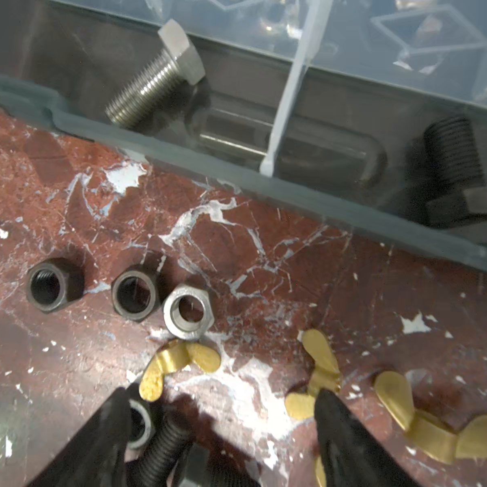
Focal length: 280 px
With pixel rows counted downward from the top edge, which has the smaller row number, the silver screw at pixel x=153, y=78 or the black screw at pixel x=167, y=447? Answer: the silver screw
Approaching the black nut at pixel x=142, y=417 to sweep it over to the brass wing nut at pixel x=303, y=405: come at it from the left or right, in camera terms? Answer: left
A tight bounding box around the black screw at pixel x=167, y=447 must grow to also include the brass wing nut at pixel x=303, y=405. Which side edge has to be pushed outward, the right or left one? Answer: right
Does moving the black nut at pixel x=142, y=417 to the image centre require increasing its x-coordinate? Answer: yes
